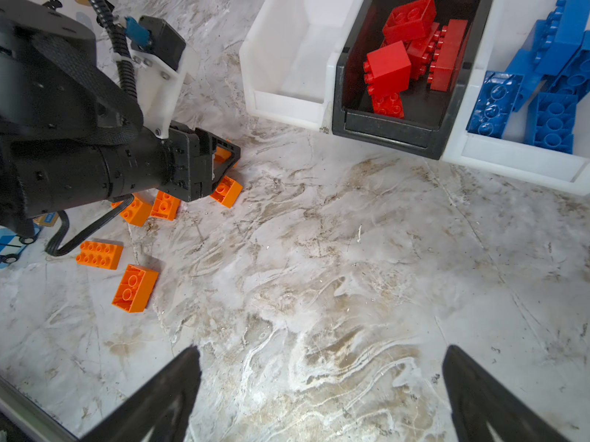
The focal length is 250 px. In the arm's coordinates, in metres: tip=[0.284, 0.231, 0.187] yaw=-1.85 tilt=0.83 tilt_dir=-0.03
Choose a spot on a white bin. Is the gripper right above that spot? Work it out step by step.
White bin: pixel (291, 48)
Going straight down, the gripper lands at: (363, 327)
Error right in the image ≈ -0.078 m
Error up in the image ≈ 0.346 m
Image right, in the arm's axes = (cos(yaw), sin(yaw)) = (cos(-1.85), sin(-1.85)) = (-0.276, -0.961)
Image up, in the arm's axes = (-sin(yaw), cos(yaw)) = (0.961, -0.276)
Move = error right × image right + error up × image up = -0.078 × (-0.276, -0.961) + 0.346 × (0.961, -0.276) = (0.354, -0.021) m
Target = tip + move = (0.284, 0.231) + (0.354, -0.021) = (0.638, 0.210) m
Distance to move = √(0.354² + (-0.021)²) = 0.355 m
Lined up (within 0.02 m)? 0.355 ≥ 0.02, so no
